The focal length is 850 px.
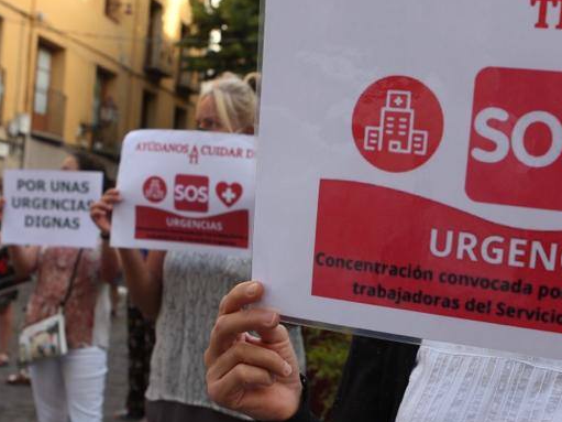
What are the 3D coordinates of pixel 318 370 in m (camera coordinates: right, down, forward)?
(0.16, 0.68, 3.61)

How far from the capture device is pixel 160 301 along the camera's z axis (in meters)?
3.40

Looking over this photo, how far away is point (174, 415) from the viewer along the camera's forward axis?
10.2 ft

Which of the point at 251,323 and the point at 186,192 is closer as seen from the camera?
the point at 251,323

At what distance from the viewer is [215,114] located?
3282 mm

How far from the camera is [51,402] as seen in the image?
4.71 m

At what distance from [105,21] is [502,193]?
2386 centimetres

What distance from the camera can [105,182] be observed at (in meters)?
4.94

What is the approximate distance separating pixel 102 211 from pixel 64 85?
72.8 feet

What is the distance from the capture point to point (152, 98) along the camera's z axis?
94.1 ft

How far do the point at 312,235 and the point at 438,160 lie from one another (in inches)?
9.3

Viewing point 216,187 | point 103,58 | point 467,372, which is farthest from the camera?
point 103,58

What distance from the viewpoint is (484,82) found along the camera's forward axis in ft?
4.13

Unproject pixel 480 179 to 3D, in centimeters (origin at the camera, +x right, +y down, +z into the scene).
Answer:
(30, -5, 127)

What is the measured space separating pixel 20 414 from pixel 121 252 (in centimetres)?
490

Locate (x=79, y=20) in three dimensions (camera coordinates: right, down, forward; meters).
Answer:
(-5.35, -5.10, 23.98)

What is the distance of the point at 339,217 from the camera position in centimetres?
136

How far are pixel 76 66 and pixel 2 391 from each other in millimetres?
17593

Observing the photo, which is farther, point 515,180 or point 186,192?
point 186,192

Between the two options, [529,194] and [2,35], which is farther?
[2,35]

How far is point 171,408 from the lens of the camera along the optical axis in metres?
3.14

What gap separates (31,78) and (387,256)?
23.0 meters

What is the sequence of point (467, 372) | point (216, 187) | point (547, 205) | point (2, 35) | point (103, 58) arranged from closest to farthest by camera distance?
point (547, 205) → point (467, 372) → point (216, 187) → point (2, 35) → point (103, 58)
